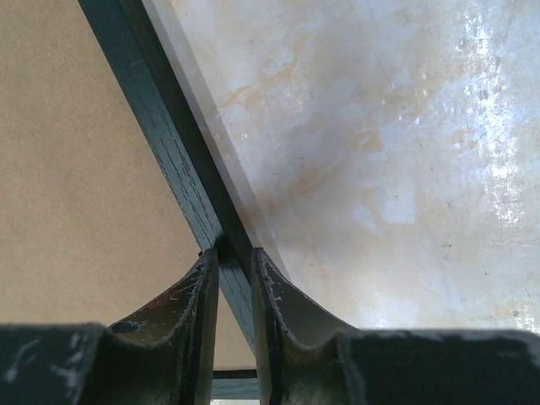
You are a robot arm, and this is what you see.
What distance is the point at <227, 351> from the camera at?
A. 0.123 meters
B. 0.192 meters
B. 0.192 meters
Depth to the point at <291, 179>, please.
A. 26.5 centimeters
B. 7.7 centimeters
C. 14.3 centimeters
C. 14.3 centimeters
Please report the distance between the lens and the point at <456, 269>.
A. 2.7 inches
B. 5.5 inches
B. 5.5 inches
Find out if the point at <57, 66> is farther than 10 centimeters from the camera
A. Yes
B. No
A. Yes
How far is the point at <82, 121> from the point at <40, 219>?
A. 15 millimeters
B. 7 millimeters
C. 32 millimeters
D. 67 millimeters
D. 67 millimeters
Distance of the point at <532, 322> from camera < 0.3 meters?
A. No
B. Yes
B. Yes
